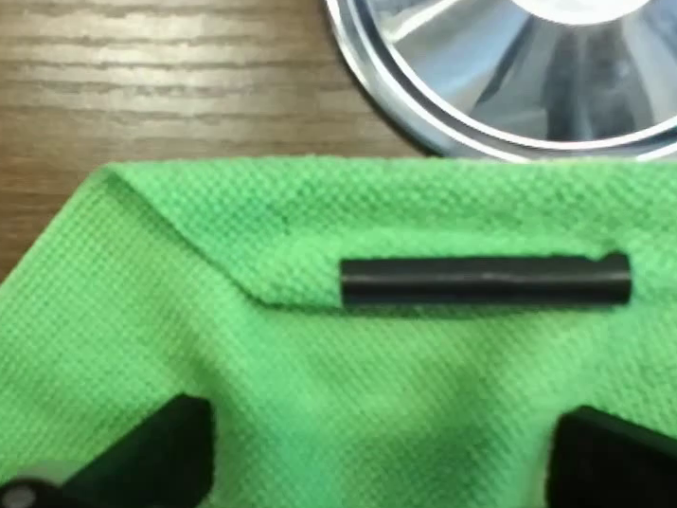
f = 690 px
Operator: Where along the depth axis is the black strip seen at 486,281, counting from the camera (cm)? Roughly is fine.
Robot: Approximately 14 centimetres.
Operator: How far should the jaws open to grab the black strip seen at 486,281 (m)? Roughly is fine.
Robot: The black strip seen at 486,281: about 0.01 metres.
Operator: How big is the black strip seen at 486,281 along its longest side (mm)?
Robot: Looks like 58 millimetres.
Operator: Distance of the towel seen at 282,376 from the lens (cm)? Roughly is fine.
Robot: I'd estimate 15 centimetres.
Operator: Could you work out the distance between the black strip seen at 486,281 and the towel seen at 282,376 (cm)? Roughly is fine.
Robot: Roughly 5 centimetres in a straight line.
